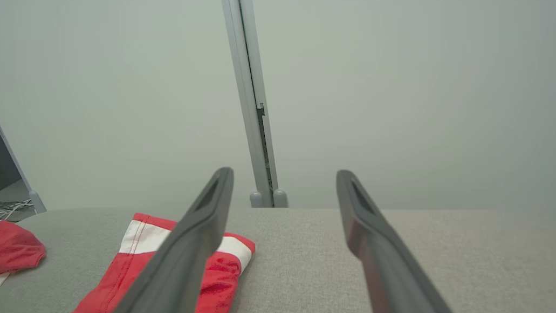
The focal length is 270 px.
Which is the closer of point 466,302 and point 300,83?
point 466,302

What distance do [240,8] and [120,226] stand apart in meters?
0.53

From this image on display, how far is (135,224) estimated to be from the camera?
0.33 metres

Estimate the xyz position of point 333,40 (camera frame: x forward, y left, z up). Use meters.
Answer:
(0.592, -0.124, 0.261)

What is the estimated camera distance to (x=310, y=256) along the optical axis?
0.33 m

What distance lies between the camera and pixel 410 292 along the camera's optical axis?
6.0cm

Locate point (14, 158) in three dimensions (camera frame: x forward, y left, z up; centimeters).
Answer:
(101.6, 102.3, -0.7)

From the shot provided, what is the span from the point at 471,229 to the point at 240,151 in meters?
0.56

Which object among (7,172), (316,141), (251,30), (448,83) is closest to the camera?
(448,83)

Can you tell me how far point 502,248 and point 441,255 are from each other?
81 mm

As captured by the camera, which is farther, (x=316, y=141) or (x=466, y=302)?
(x=316, y=141)

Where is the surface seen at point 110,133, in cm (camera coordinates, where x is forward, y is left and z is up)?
(84.3, 52.8, 7.4)

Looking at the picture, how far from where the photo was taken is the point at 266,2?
596mm

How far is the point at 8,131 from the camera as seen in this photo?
3.184 ft

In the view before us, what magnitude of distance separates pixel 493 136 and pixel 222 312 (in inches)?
26.38

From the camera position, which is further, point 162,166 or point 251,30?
point 162,166

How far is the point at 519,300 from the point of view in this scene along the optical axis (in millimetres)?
237

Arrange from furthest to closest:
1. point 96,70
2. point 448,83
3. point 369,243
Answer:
point 96,70 > point 448,83 > point 369,243

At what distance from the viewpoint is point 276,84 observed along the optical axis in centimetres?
66.4

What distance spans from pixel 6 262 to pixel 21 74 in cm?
76.9

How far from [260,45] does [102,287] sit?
562 millimetres

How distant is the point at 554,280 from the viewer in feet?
0.83

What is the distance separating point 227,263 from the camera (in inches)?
11.04
